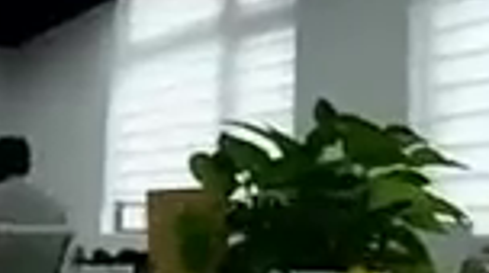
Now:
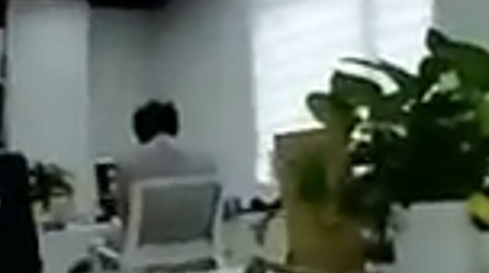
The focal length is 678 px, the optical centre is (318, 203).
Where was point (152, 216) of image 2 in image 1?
[1, 260]
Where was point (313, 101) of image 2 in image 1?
[196, 160]
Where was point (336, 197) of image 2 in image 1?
[216, 260]
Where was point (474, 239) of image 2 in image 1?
out of view
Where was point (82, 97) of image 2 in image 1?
out of view
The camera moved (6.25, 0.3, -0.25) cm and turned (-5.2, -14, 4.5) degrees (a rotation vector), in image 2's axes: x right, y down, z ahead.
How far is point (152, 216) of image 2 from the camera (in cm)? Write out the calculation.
In image 1: (1, 260)
Lens distortion: too large to triangulate
Depth ≈ 268.5 cm
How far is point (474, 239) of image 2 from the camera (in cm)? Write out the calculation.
In image 1: out of view, so can't triangulate
Depth ≈ 87.1 cm
